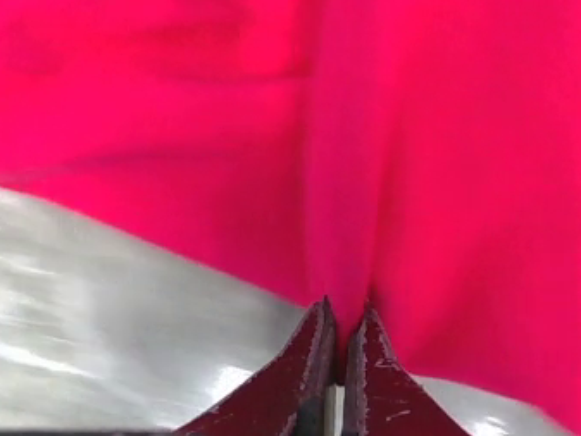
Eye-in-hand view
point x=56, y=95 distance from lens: 17.6 cm
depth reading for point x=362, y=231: 17.1 cm
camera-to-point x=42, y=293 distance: 18.9 cm
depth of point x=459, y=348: 17.5 cm
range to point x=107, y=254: 18.6 cm
